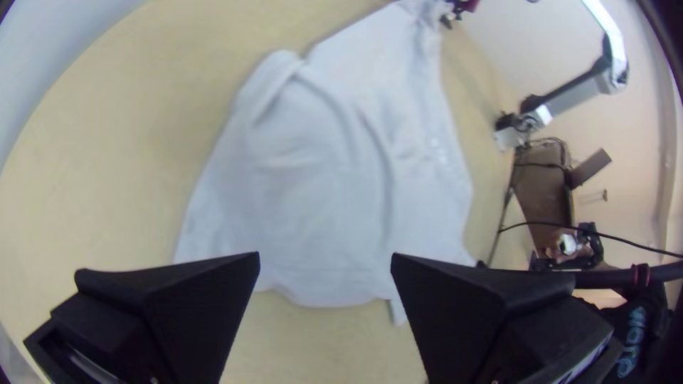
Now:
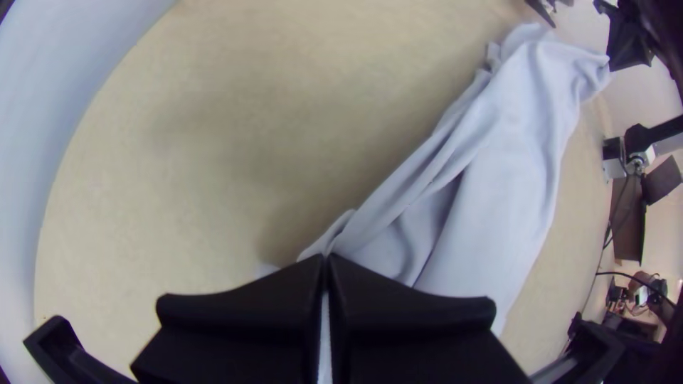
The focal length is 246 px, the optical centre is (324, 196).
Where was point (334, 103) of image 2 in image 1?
[224, 56]
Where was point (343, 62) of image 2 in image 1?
[235, 37]
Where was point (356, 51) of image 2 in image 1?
[245, 31]
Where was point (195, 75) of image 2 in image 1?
[152, 39]
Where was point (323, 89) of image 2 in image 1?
[219, 49]
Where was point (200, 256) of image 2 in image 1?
[130, 132]
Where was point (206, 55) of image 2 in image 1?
[161, 29]
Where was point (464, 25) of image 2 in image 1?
[333, 19]
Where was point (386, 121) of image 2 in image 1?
[252, 66]
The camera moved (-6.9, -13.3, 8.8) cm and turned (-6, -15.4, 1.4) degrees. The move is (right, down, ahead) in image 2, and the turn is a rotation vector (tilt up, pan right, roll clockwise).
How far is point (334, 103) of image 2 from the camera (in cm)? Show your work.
In image 1: (224, 56)
Lens distortion: too large to triangulate
Estimated depth ≈ 17.2 cm
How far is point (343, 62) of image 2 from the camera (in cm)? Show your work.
In image 1: (235, 37)
Lens distortion: too large to triangulate
Estimated depth ≈ 17.4 cm
